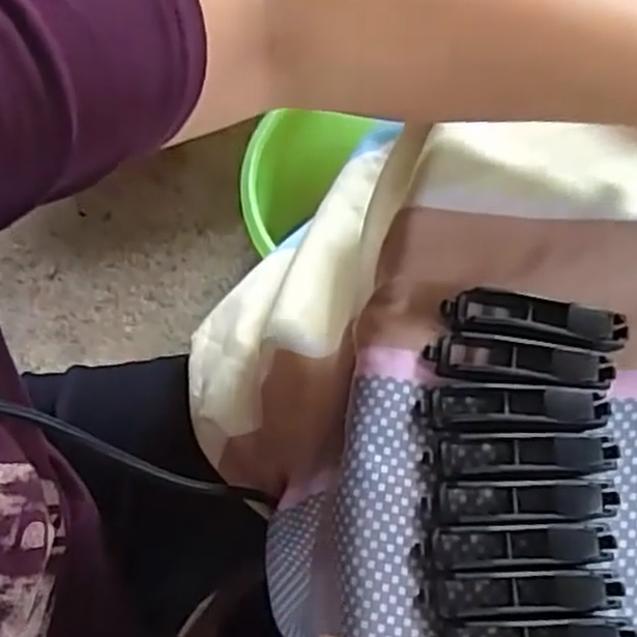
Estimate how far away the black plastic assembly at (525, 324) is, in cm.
31.7
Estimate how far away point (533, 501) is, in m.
0.295
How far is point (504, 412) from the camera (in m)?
0.303
